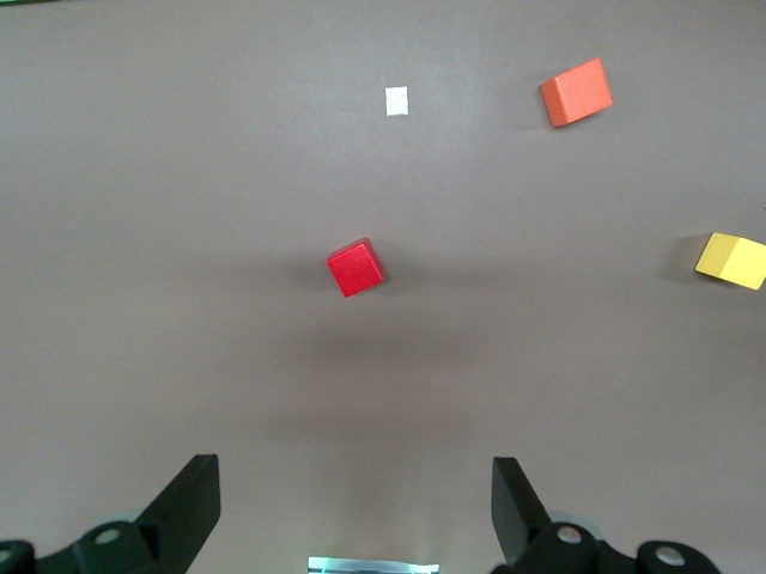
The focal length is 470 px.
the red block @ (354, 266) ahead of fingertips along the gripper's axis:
0.37m.
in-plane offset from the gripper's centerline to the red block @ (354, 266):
Left by 0.03m, then up by 0.06m.
